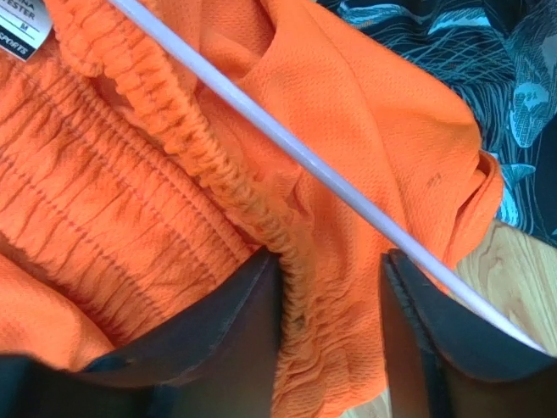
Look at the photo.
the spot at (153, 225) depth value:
15.7 cm
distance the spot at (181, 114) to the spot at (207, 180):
1.9 cm
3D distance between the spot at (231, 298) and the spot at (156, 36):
7.4 cm
